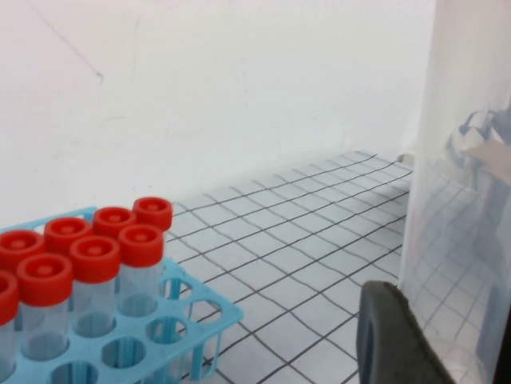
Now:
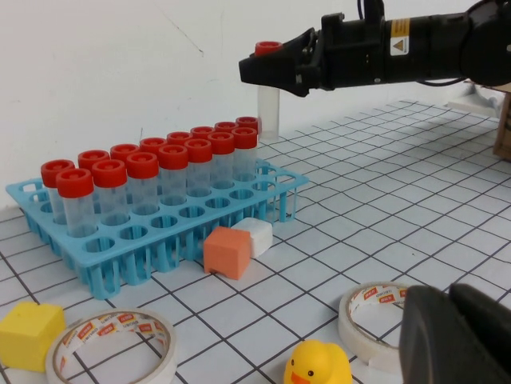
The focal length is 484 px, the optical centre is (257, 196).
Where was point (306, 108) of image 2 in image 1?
[247, 159]
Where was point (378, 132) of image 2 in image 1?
[333, 198]
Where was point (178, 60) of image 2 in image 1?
[62, 86]
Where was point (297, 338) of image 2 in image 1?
out of view
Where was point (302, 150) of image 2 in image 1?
[236, 222]
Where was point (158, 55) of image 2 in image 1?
[28, 76]
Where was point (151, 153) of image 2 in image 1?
out of view
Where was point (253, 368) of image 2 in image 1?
out of view
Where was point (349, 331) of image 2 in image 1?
out of view
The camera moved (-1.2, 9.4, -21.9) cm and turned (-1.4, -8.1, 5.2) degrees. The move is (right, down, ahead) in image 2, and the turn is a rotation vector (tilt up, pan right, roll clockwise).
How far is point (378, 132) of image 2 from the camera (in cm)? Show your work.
Same point in image 1: (333, 198)
Lens distortion: small
Corrected for the turn = (333, 198) rotated by (1.4, 8.1, -5.2) degrees = (404, 176)
Shift in y = 176 − 132 = 44 px
Pixels from centre = 176 − 196 = -20 px
Depth = (focal length × move down − pixels from centre × move ahead) ÷ shift = (484 × 9.4 − (-20) × (-21.9)) ÷ 44 = (4549.6 − 438) ÷ 44 = 4111.6 ÷ 44 = 93.4 cm
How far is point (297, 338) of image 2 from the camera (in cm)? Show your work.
Same point in image 1: out of view, so can't triangulate
Depth ≈ 40.4 cm
